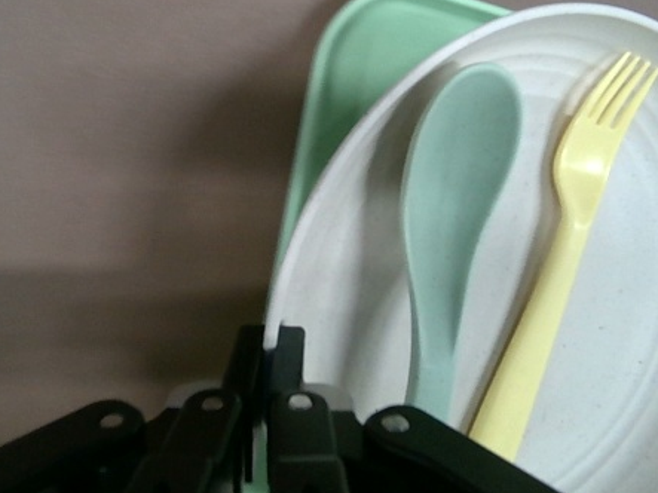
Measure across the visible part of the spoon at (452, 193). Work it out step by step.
True span ≈ 9.9 cm
Edge pixels: (411, 355), (486, 65)
Span in the image = sqrt((486 - 411)^2 + (355 - 65)^2) = 300 px
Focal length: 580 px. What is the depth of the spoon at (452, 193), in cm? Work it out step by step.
Depth = focal length * true span / span in the image = 580 * 9.9 / 300 = 19.1 cm
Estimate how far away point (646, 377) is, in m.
0.24
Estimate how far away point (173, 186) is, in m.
0.20
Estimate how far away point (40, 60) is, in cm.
17.5
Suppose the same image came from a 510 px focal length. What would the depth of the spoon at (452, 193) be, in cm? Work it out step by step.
Depth = focal length * true span / span in the image = 510 * 9.9 / 300 = 16.8 cm
